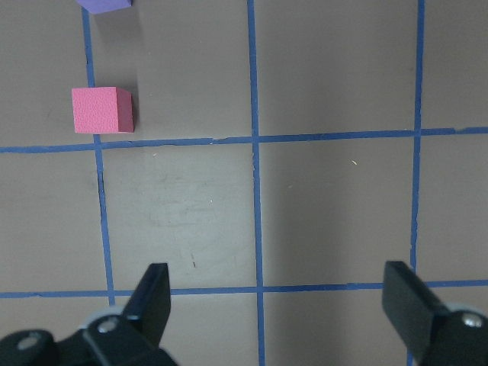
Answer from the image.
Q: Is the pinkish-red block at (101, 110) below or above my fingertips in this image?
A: above
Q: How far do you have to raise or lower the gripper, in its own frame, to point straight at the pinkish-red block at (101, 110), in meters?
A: up 0.066 meters
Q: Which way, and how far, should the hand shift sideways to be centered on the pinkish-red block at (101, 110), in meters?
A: left 0.216 meters
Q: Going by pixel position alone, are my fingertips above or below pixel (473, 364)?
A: above
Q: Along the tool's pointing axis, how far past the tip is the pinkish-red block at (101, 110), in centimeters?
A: 32.8 centimeters
